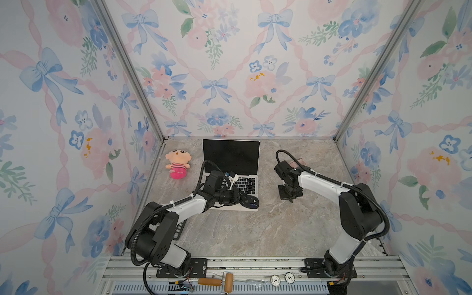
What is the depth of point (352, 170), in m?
1.116
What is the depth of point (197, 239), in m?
0.828
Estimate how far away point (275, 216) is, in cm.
89.8
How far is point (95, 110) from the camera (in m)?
0.687
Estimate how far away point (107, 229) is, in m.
0.759
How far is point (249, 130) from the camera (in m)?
1.215
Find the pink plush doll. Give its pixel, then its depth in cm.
(179, 159), 103.5 cm
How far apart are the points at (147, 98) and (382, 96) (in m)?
1.209
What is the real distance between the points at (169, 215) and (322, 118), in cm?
105.0
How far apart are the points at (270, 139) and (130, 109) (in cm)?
82.2
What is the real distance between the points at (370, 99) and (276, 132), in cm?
53.4
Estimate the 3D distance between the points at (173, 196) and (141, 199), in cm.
19.3
